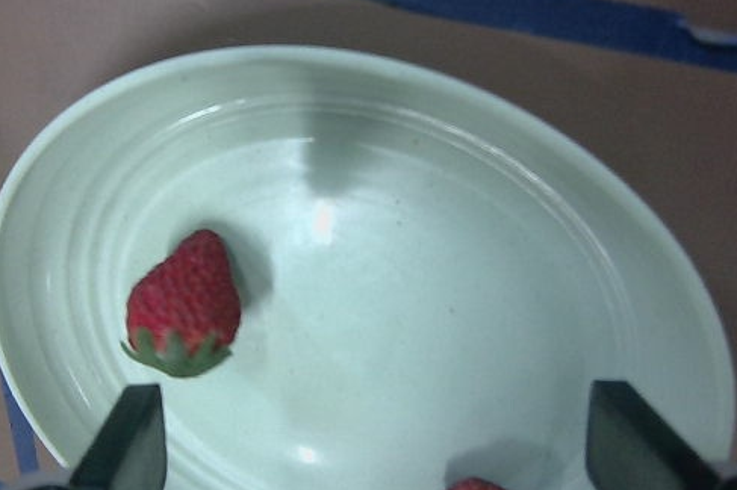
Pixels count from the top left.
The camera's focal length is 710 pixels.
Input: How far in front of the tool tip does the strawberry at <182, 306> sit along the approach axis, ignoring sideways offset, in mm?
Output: 22 mm from the fingertips.
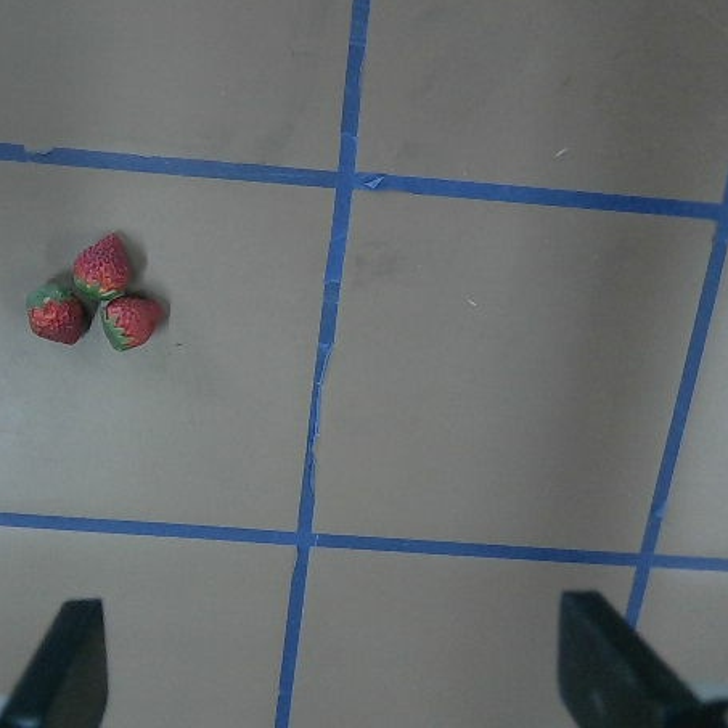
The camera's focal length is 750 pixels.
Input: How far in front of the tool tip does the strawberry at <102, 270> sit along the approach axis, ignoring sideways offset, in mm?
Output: 276 mm from the fingertips.
